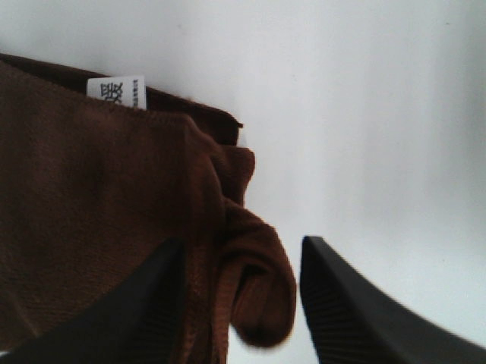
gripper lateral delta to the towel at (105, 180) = left: 6.0 centimeters
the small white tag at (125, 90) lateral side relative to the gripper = left
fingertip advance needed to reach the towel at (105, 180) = 5.5 centimeters
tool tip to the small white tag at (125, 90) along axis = 9.0 centimeters
